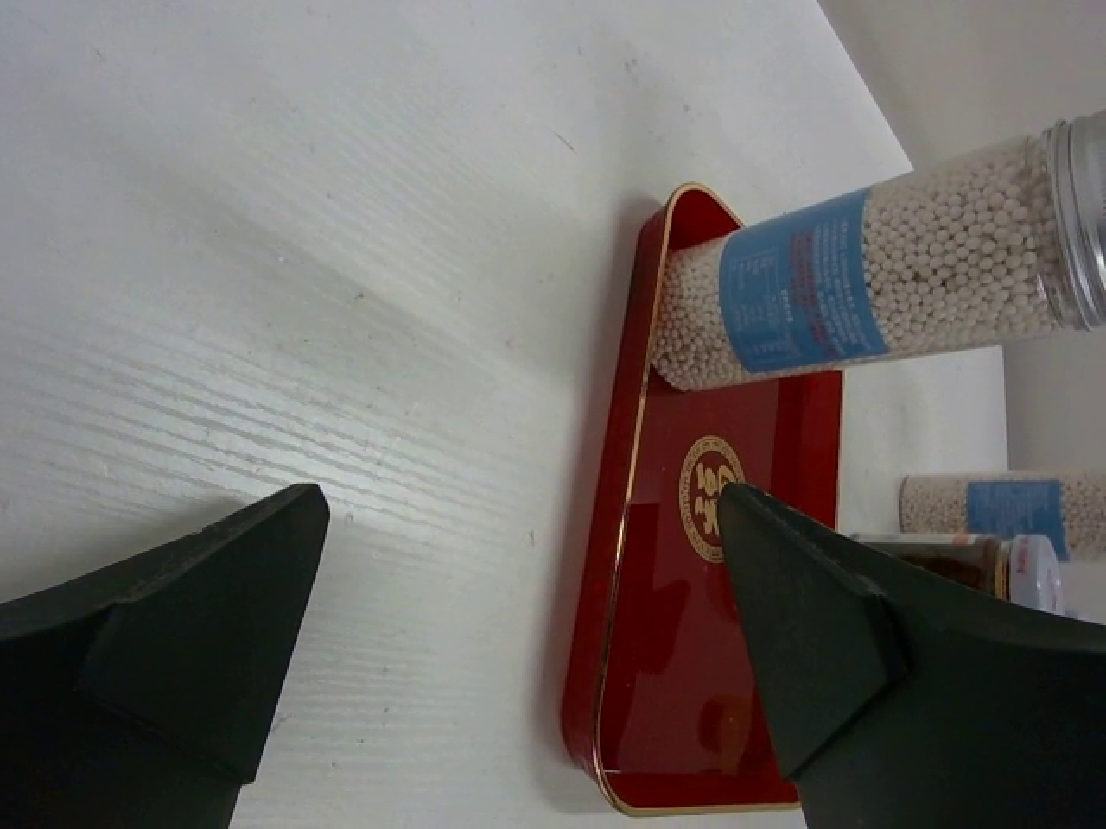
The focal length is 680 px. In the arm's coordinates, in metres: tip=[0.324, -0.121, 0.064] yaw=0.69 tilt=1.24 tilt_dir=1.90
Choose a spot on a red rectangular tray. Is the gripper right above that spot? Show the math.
Red rectangular tray: pixel (662, 717)
Spot straight below the gripper: (388, 511)
Error right in the image ~ 0.127 m
Error up in the image ~ -0.072 m
Image right, in the arm's axes = (cos(yaw), sin(yaw)) = (cos(0.69), sin(0.69)) = (0.771, 0.637)
Image up, in the arm's axes = (-sin(yaw), cos(yaw)) = (-0.637, 0.771)
Move = error right * image right + error up * image up = 0.127 * (0.771, 0.637) + (-0.072) * (-0.637, 0.771) = (0.144, 0.025) m
New position = tip + move = (0.324, -0.121) + (0.144, 0.025) = (0.468, -0.096) m
Length of the move = sqrt(0.144**2 + 0.025**2) = 0.146 m
Lined up (within 0.02 m)? 0.146 >= 0.02, so no
